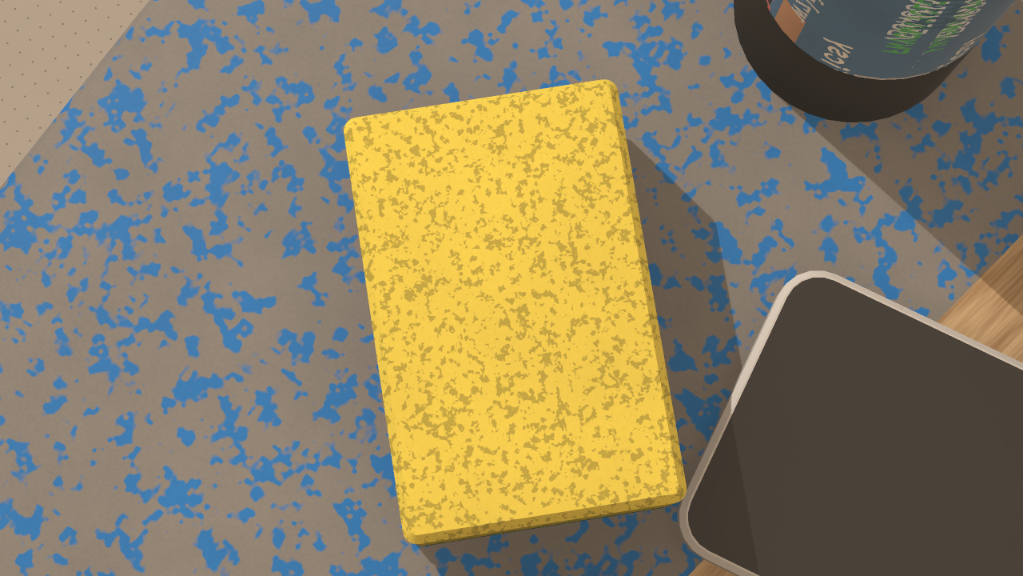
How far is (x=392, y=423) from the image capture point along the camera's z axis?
407 millimetres

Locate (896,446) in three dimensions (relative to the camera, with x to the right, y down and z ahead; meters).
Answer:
(0.093, 0.038, 0.430)

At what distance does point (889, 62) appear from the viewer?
0.399m

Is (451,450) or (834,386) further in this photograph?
(834,386)

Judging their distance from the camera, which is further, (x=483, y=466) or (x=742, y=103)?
(x=742, y=103)

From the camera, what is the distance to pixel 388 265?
1.352 feet

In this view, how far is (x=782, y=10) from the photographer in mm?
406

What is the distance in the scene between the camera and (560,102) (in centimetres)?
41.8

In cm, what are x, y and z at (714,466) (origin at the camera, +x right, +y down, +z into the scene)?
(4.9, 4.3, 43.0)

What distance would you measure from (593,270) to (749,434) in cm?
5.8

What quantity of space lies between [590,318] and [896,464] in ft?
0.279

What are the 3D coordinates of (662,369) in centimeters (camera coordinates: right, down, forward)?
(3.5, 1.9, 40.9)

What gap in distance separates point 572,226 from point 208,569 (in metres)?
0.122

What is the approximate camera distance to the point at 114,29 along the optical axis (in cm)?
125.4

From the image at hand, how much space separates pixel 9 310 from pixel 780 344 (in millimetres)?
191

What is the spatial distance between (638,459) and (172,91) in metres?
0.153

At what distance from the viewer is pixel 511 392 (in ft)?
1.337

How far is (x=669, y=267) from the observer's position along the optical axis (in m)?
0.446

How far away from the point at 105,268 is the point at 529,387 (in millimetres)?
116

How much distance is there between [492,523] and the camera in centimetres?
40.3
